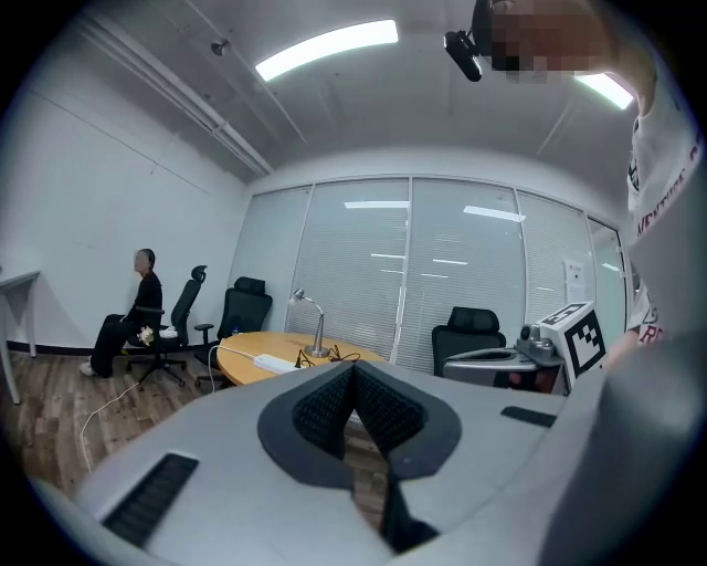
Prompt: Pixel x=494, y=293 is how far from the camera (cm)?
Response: 115.2 cm.

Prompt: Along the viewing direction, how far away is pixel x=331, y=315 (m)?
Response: 1.512 m.

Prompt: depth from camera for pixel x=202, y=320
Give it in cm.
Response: 175.8 cm.

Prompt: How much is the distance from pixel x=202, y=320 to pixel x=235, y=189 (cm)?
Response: 195.5 cm.

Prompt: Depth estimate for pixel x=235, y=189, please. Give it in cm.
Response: 204.9 cm.

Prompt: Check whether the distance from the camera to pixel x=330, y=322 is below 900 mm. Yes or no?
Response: No.

